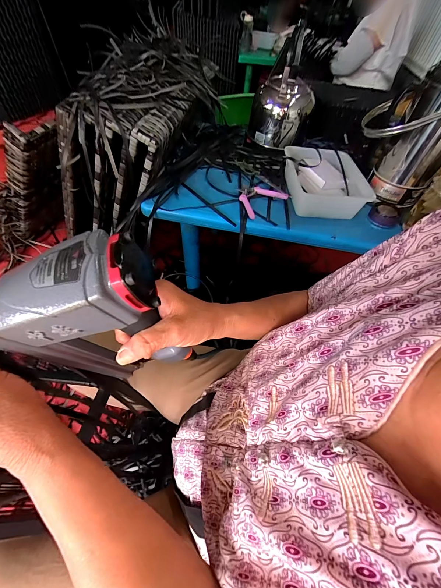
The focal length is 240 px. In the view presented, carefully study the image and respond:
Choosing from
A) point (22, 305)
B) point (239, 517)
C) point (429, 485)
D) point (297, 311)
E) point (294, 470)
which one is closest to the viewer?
point (429, 485)

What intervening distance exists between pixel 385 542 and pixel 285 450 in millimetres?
76

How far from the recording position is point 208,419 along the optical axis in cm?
31.0

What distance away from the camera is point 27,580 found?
0.278 m

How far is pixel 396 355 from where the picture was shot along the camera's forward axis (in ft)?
0.512

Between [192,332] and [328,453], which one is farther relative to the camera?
[192,332]

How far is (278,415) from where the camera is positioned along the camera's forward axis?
21.5cm

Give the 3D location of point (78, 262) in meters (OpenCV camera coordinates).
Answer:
(-0.089, -0.020, 0.153)

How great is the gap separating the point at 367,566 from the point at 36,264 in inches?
10.06

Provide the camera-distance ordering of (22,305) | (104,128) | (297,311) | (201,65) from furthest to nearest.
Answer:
1. (201,65)
2. (104,128)
3. (297,311)
4. (22,305)

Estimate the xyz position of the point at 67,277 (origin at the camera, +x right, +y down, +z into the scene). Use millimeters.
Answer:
(-95, -10, 152)

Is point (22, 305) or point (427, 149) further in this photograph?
point (427, 149)

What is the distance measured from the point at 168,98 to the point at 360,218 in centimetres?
64.0

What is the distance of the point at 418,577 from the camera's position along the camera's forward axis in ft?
0.350

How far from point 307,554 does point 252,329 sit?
21.1 cm

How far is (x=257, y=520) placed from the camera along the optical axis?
17.8 cm

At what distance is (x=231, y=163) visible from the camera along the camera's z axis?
2.648 ft

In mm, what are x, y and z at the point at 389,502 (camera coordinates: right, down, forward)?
(86, 106, 123)

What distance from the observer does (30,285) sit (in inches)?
6.16

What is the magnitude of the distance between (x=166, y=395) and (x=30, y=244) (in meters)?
1.125

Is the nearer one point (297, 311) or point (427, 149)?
point (297, 311)

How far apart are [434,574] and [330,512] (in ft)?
0.171

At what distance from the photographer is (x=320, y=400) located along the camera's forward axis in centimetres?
18.9
